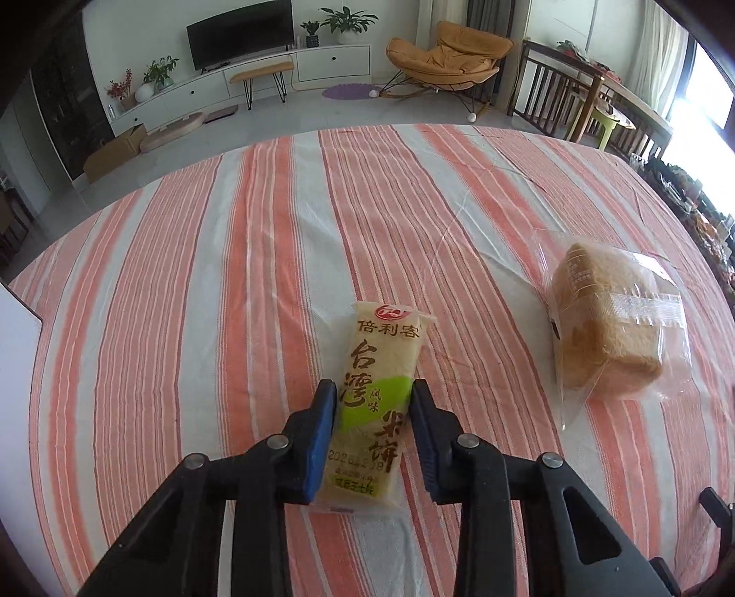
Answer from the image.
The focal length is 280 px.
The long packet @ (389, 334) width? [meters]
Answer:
0.028 meters
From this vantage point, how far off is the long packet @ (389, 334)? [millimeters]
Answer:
125 millimeters
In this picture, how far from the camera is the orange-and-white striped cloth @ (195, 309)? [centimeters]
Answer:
14.9 centimeters
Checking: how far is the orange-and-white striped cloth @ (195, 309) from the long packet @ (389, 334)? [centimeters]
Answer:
11.8 centimeters
